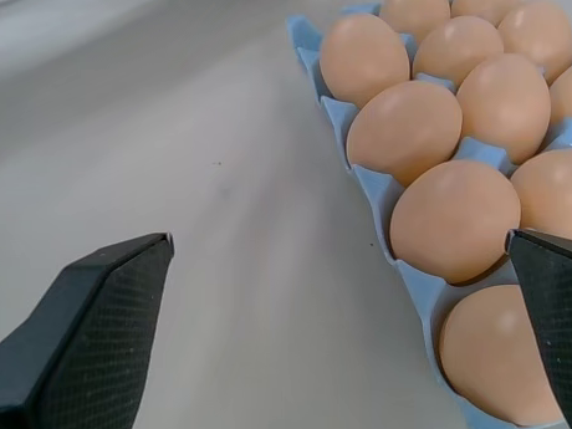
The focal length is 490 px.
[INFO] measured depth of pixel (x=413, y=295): 15.3 cm
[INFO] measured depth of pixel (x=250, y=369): 17.1 cm
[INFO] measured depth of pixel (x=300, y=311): 18.5 cm
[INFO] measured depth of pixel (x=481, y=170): 16.4 cm
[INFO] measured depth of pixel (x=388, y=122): 19.1 cm
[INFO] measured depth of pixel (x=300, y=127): 25.7 cm
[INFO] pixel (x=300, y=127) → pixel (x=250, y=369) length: 13.3 cm
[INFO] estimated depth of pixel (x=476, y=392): 13.5 cm
